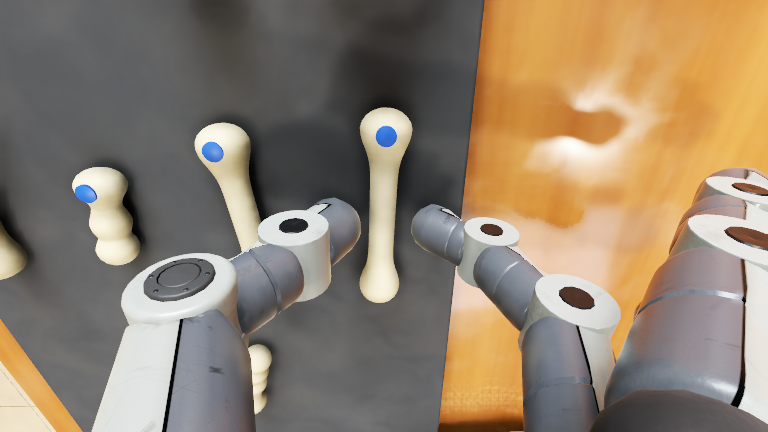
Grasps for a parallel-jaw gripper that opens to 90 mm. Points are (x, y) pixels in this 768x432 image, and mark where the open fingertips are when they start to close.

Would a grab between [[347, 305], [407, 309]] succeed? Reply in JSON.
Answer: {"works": false, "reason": "misses"}

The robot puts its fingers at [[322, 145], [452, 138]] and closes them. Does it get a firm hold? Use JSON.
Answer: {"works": true}

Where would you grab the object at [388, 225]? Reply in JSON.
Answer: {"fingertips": [[345, 206], [416, 208]]}

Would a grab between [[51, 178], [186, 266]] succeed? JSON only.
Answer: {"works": true}

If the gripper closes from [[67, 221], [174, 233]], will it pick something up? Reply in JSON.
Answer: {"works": true}

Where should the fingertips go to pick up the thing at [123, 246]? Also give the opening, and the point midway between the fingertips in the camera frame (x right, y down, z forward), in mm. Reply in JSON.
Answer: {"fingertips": [[77, 208], [156, 215]], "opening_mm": 37, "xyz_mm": [-129, -2, 169]}

